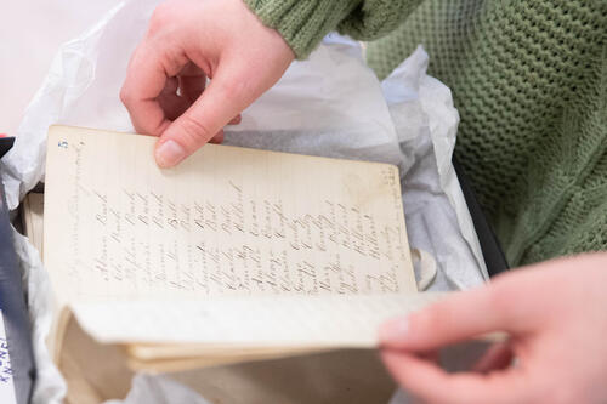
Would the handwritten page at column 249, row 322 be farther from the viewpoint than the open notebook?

no

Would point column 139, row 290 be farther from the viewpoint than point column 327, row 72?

no

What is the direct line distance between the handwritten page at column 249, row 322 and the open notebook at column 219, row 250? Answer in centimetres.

about 16.5cm

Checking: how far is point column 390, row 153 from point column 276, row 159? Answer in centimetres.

about 10.1cm

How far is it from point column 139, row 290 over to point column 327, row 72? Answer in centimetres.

about 26.2cm

